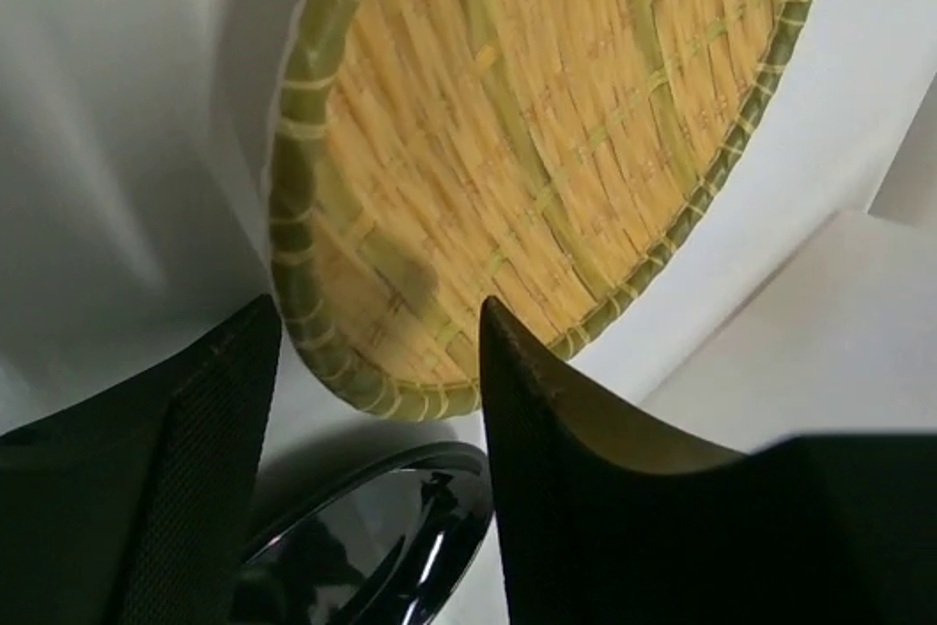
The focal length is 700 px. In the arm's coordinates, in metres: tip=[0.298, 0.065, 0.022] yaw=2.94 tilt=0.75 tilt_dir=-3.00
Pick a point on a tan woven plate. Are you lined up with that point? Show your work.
Tan woven plate: at (557, 7)
Where the gripper would land, going straight down: (373, 305)
Offset right in the picture ~ 0.054 m
Offset up in the picture ~ 0.052 m
Picture right, in the arm's axes = (cos(yaw), sin(yaw)) = (cos(2.94), sin(2.94)) = (-0.980, 0.200)
Picture up, in the arm's axes = (-sin(yaw), cos(yaw)) = (-0.200, -0.980)
Move = offset right * picture right + offset up * picture up = 0.054 * (-0.980, 0.200) + 0.052 * (-0.200, -0.980) = (-0.063, -0.040) m
New position = tip + move = (0.298, 0.065) + (-0.063, -0.040) = (0.235, 0.025) m
Length of the move = sqrt((-0.063)**2 + (-0.040)**2) = 0.075 m
Lined up (within 0.02 m)? 0.075 >= 0.02, so no
